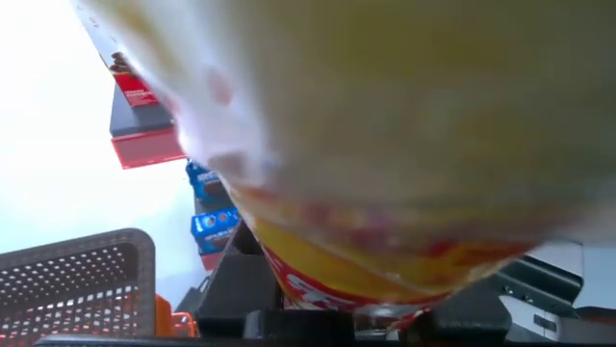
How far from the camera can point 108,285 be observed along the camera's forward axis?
38.2 cm

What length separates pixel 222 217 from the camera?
25.94 inches

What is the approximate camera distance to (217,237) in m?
0.651

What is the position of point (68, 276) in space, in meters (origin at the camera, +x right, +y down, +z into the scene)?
(-0.269, 0.109, 0.354)

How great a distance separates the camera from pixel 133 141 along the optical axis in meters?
0.373

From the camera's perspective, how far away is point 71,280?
35.9 cm

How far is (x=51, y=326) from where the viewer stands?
36.0cm

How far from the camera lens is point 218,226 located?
2.129 feet

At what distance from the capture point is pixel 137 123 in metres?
0.376

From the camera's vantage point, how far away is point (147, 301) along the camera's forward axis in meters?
0.322
